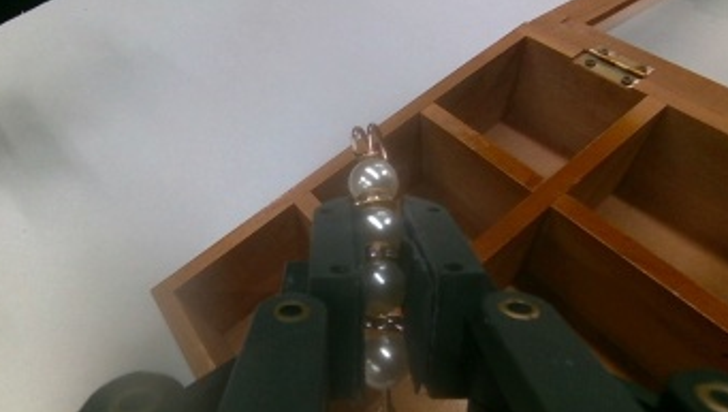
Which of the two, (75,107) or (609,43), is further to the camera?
(75,107)

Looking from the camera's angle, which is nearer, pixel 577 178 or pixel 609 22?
pixel 577 178

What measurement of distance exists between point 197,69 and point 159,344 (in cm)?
18.9

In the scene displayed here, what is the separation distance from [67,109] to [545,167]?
0.304 m

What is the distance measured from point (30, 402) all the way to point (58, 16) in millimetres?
327

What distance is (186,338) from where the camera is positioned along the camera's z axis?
14.8 centimetres

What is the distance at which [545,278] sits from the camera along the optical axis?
185mm

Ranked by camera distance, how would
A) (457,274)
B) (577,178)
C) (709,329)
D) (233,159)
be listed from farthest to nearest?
(233,159) → (577,178) → (709,329) → (457,274)

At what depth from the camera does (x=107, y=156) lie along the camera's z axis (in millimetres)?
273

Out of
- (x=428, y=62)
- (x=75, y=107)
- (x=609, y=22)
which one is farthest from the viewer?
(x=75, y=107)

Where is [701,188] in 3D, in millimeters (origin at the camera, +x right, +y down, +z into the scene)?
(128, -6, 183)

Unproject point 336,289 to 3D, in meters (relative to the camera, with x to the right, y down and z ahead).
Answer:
(-0.004, 0.013, 0.073)

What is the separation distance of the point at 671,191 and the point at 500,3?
0.167 m

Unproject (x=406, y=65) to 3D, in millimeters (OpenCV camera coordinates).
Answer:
(25, -84, 281)

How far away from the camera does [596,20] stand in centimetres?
21.6

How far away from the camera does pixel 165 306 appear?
0.155m

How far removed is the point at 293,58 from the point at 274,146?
0.074 metres

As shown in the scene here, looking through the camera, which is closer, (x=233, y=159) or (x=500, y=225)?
(x=500, y=225)

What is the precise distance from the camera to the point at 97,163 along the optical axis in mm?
272

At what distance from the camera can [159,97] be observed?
0.978 feet

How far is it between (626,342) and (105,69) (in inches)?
13.88

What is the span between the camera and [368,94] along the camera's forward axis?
271 mm

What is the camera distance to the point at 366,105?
0.267 meters
